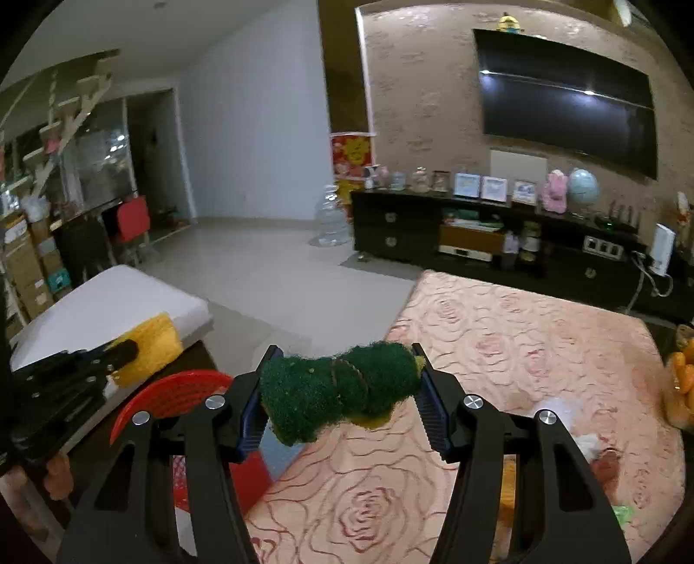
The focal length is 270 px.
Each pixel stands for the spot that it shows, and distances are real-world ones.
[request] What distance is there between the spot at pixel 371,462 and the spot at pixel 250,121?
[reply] 2.71 metres.
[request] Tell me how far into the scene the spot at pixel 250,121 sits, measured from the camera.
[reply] 2.09 metres.
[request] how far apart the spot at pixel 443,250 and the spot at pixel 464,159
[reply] 0.63 metres.
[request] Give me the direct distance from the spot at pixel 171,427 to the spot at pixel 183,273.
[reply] 2.14 metres.
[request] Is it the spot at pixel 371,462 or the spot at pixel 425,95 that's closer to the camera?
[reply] The spot at pixel 371,462.
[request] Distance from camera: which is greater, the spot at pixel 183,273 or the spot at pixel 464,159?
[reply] The spot at pixel 183,273.
